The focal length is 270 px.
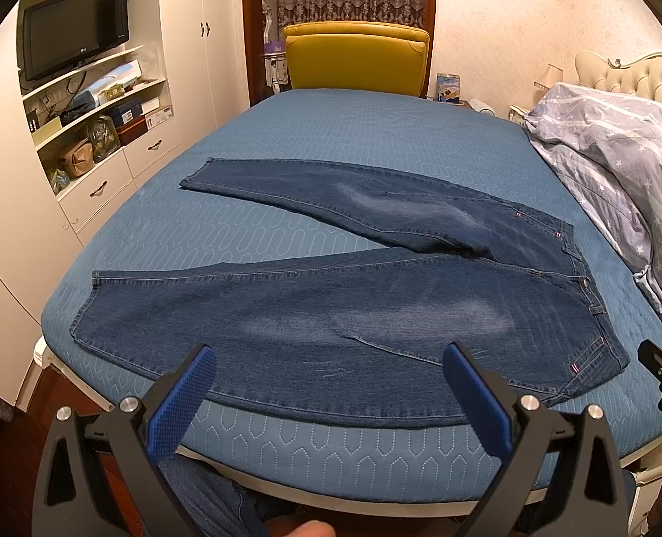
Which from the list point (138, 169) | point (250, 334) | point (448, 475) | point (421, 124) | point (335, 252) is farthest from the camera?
point (138, 169)

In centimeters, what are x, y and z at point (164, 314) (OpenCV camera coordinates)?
(-24.3, 6.7, 34.4)

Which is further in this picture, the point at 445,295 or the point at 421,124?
the point at 421,124

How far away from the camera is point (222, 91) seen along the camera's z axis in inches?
74.08

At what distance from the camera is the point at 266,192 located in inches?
21.45

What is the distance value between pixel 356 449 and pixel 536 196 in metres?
0.797

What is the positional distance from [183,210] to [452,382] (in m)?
0.600

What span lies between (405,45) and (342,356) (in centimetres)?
162.1

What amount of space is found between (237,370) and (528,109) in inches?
105.67

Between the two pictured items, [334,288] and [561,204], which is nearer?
[334,288]

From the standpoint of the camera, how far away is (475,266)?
406mm

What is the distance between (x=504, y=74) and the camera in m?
1.483

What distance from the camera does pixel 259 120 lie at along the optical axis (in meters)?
0.965

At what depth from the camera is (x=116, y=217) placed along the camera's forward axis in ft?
1.736

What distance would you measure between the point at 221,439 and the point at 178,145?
200.0 centimetres

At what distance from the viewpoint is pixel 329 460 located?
0.778 feet

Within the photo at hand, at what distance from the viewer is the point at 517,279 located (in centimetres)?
38.4

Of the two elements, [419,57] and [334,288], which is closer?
[334,288]

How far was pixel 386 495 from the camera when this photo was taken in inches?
8.24

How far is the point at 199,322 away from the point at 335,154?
1.847 ft

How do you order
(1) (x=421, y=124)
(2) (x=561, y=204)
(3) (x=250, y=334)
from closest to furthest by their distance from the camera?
(3) (x=250, y=334)
(2) (x=561, y=204)
(1) (x=421, y=124)

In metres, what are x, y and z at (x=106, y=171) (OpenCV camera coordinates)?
(-1.254, -0.543, 1.084)

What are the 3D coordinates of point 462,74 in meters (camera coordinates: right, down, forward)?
(1.072, -1.584, 1.629)
